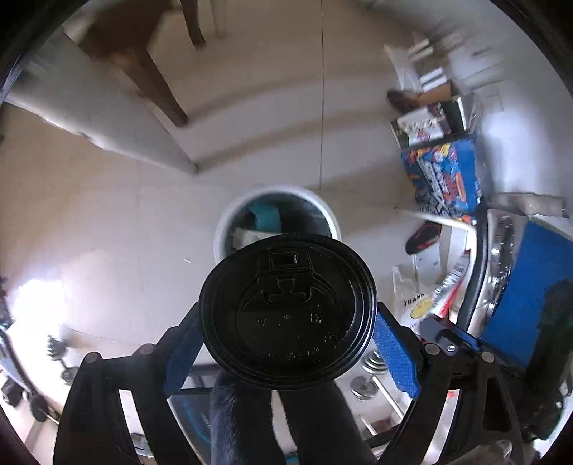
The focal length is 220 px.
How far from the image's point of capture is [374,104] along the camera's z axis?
657 mm

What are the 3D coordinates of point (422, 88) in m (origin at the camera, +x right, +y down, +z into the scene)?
(0.597, -0.694, 0.640)

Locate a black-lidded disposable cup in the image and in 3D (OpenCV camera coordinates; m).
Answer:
(286, 311), at (0.000, 0.030, 0.097)

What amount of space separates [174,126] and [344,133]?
0.56 meters

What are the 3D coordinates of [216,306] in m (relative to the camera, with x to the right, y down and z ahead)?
(-0.033, 0.028, 0.095)

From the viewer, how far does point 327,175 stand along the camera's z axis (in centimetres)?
67.4

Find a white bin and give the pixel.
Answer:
(332, 218)

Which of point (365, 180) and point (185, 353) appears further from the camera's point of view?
point (365, 180)

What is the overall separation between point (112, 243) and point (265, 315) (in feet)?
2.50

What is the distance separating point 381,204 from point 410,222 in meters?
0.17

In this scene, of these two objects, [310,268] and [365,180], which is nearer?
[310,268]

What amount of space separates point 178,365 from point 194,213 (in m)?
0.62

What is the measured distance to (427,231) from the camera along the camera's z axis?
2.524 ft

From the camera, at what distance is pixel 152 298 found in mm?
634

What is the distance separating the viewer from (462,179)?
496 millimetres

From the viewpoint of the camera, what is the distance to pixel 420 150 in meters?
0.63

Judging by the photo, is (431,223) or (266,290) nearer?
(266,290)

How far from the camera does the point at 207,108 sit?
56.4cm

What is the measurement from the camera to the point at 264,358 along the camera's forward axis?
91 millimetres
